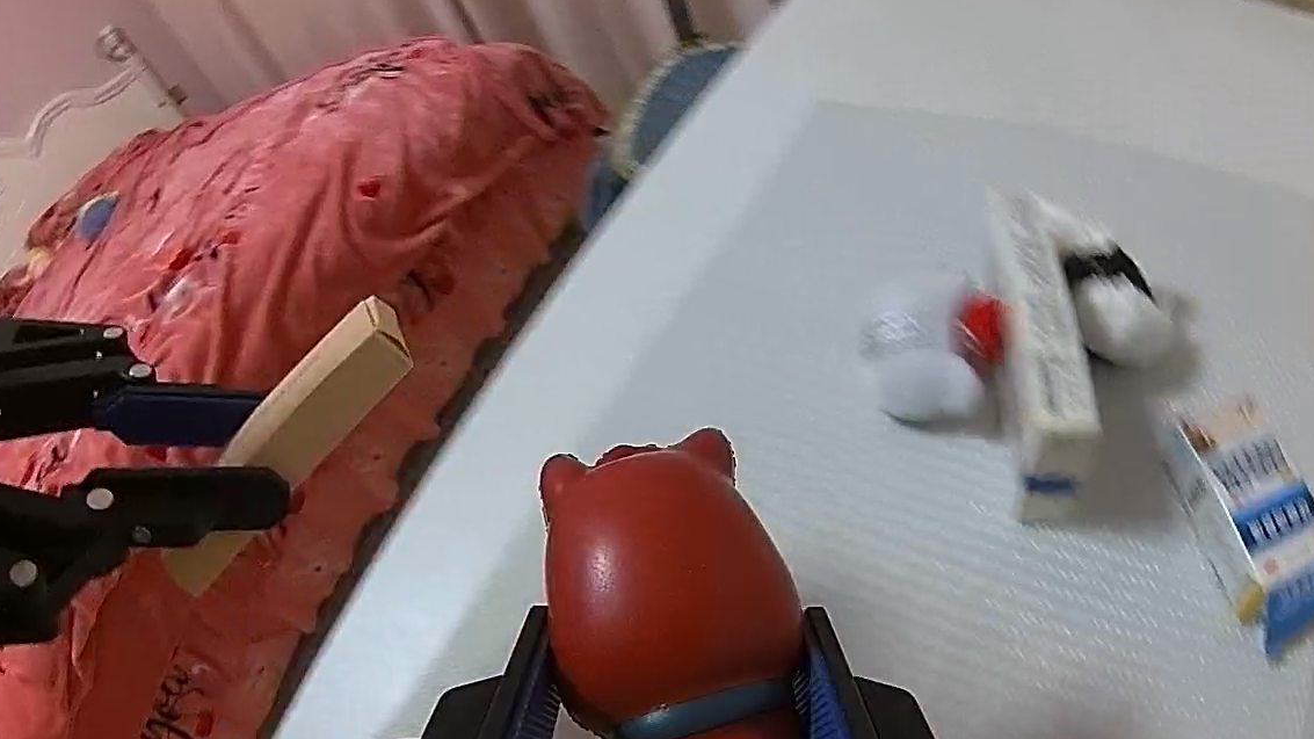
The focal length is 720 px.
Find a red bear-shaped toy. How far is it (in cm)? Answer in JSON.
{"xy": [669, 593], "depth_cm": 10.4}
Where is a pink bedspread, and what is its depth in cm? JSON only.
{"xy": [298, 314], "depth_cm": 99.7}
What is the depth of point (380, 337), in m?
0.172
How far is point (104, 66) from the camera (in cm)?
193.6
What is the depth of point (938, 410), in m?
0.248
